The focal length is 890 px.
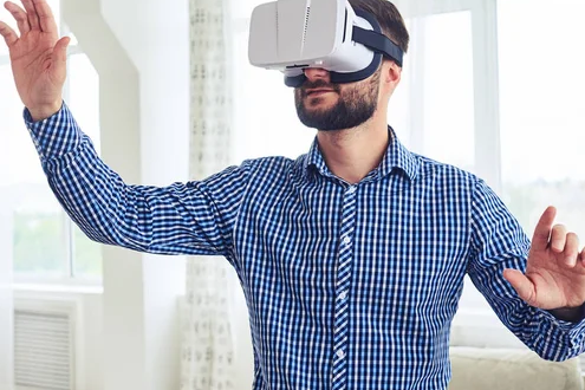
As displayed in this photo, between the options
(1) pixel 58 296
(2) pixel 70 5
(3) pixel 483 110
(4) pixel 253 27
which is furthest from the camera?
(1) pixel 58 296

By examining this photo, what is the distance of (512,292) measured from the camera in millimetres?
1374

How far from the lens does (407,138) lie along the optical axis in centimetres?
375

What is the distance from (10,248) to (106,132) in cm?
121

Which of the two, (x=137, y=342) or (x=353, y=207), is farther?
(x=137, y=342)

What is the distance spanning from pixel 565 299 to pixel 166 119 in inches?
138

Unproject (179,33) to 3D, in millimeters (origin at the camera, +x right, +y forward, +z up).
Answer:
(-595, 4662, 846)

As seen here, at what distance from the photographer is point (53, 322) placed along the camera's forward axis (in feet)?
17.2

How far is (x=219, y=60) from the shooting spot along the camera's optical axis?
429 centimetres

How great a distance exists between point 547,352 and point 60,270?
461 cm

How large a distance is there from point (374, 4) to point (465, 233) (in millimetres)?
424

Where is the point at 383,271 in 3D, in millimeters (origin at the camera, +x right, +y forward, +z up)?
(146, 1432, -122)

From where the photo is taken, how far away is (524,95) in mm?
3581

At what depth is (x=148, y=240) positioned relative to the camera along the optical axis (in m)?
1.49

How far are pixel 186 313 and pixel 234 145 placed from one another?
33.9 inches

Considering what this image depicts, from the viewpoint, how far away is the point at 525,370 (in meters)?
2.94

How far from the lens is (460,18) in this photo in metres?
3.70

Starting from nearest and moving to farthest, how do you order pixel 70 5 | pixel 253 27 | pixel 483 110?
pixel 253 27
pixel 483 110
pixel 70 5

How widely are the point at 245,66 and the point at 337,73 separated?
9.49 ft

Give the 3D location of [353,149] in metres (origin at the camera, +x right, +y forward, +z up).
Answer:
(0.10, 1.51, 0.08)

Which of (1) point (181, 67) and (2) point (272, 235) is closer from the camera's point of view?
(2) point (272, 235)

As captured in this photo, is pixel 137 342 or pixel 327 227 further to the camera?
pixel 137 342

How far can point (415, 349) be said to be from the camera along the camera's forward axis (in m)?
1.41
